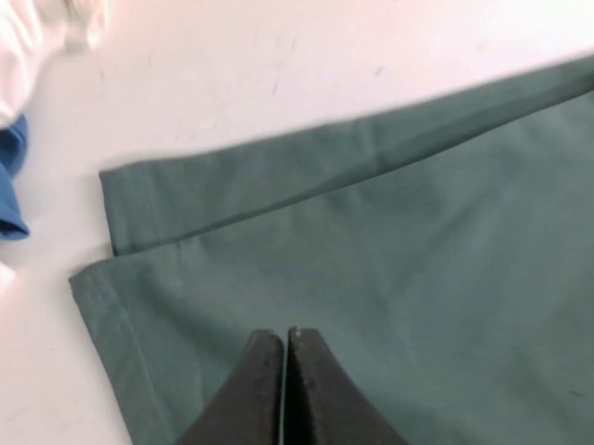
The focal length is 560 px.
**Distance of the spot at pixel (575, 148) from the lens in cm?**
around 25.8cm

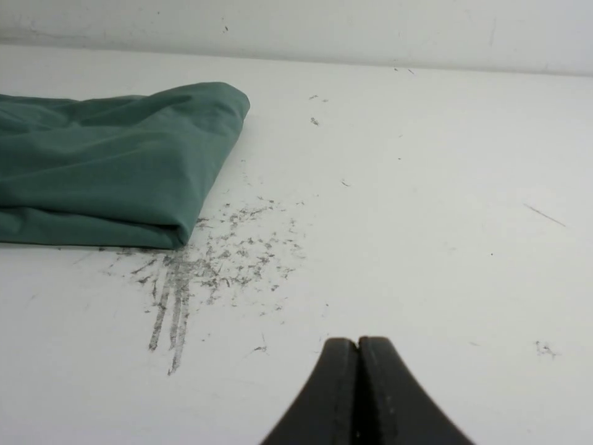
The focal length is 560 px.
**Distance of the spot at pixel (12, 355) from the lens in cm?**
around 31.3cm

